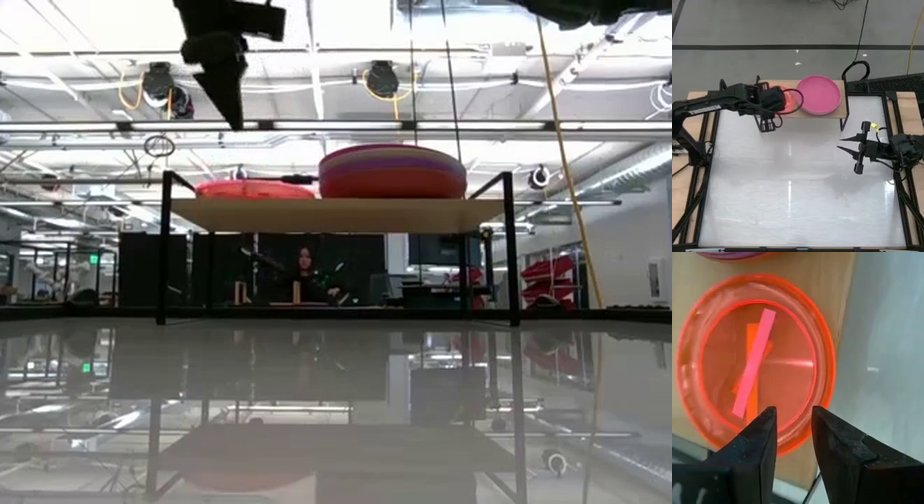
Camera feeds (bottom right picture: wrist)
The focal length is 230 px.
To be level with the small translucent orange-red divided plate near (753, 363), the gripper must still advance 10 centimeters.
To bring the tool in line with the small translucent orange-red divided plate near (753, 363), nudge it left.
